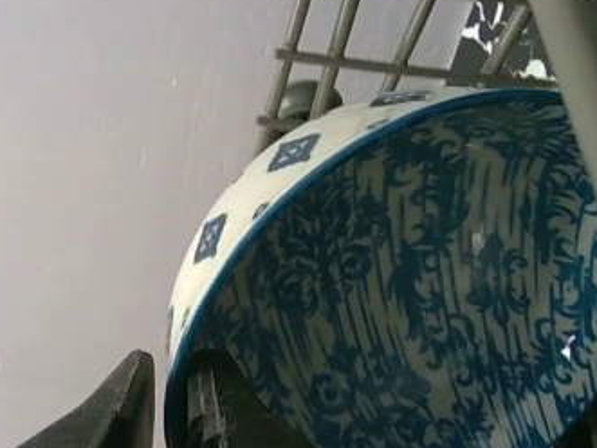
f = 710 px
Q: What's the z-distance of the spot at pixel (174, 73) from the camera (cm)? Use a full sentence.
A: The spot at pixel (174, 73) appears at a camera distance of 34.3 centimetres.
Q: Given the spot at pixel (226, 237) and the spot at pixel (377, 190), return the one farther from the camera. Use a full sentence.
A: Measured from the camera, the farther of the spot at pixel (226, 237) and the spot at pixel (377, 190) is the spot at pixel (377, 190).
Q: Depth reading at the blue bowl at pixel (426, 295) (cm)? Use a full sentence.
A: The blue bowl at pixel (426, 295) has a depth from the camera of 18.6 centimetres.
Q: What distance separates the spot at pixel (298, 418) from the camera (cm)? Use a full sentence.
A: Along the camera's viewing axis, the spot at pixel (298, 418) is 17.4 centimetres out.
